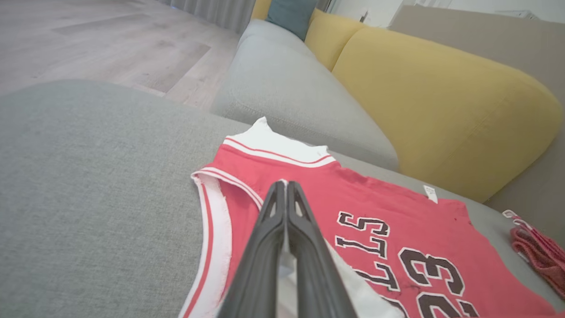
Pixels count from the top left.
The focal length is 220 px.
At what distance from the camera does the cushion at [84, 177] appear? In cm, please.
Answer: 17.9
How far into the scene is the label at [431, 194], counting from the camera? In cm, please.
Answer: 38.9
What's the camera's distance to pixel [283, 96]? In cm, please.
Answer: 59.9
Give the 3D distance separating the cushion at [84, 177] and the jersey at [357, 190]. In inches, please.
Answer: 11.8
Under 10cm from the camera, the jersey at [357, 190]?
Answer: no
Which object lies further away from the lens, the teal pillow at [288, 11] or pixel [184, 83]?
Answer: teal pillow at [288, 11]
